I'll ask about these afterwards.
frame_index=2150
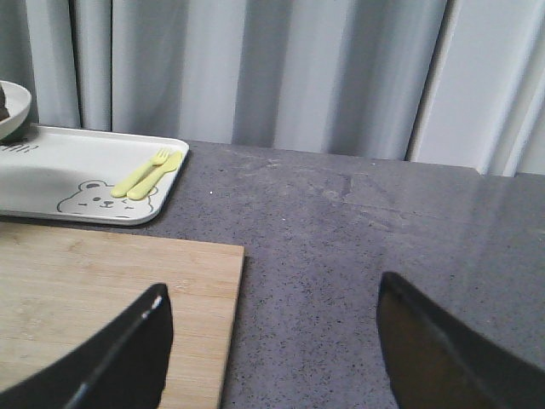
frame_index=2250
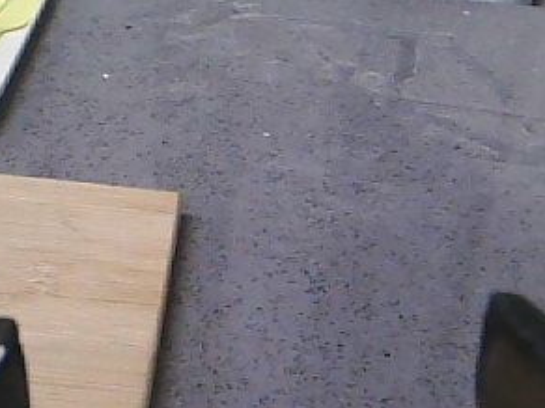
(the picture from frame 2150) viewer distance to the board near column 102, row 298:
373 millimeters
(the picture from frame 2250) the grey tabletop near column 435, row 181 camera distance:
525 millimeters
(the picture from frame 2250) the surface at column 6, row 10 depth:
627 millimeters
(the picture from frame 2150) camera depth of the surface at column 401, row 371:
98 millimeters
